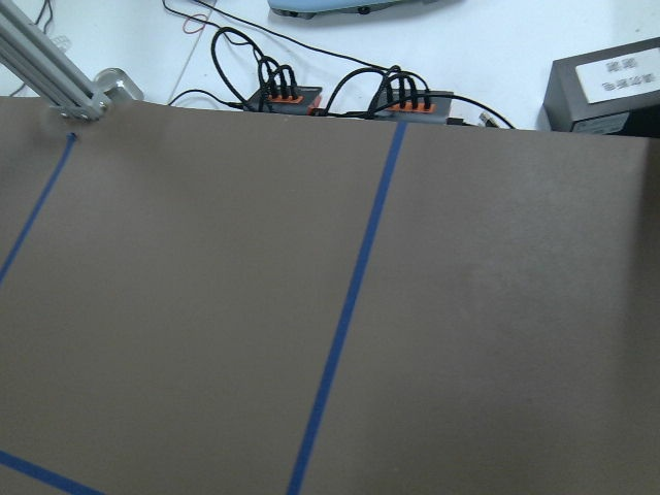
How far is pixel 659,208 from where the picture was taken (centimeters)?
38.4 cm
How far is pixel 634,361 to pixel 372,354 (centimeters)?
19.3 cm
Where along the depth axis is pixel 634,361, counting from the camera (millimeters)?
346 mm
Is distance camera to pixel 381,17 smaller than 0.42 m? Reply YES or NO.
NO
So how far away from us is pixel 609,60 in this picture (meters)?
0.479 m
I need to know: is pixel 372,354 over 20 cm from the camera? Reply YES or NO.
YES
